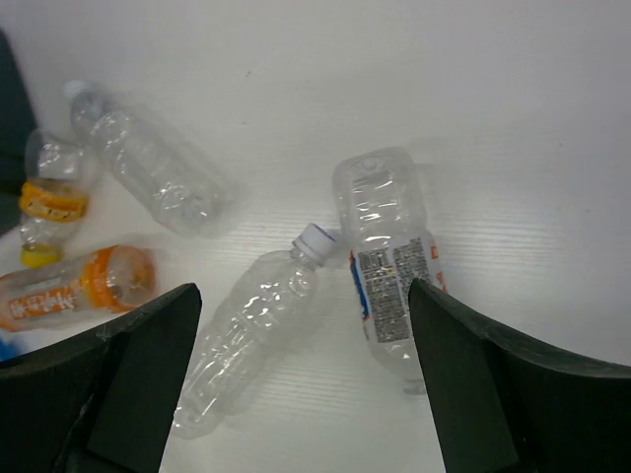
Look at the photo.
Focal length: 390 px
**What depth would a depth sensor at the camera report for the spot at column 286, row 440? Round it. Tell me briefly.**
Looks like 35 cm.

**Point to a labelled bottle, then give the depth in centimeters. Write 'absent' for anything that's not in the picture.**
column 389, row 265, 27 cm

